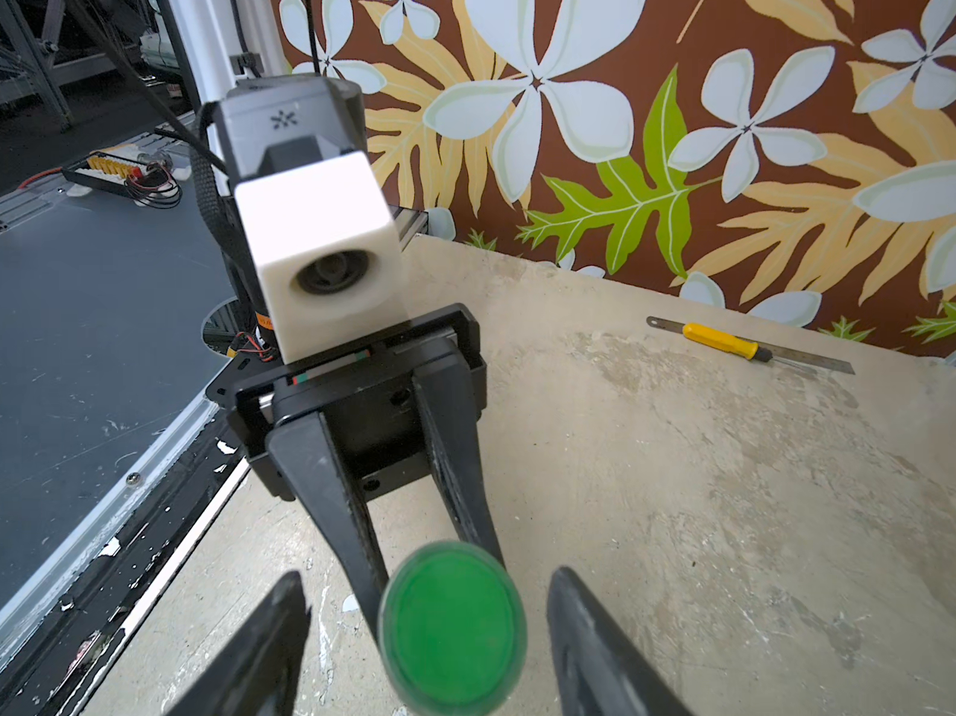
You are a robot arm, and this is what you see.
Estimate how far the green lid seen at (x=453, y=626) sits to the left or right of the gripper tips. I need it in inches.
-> 0.2 in to the right
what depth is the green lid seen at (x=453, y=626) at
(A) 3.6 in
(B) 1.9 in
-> (A)
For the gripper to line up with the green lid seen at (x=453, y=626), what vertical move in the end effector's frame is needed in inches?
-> 0.1 in down
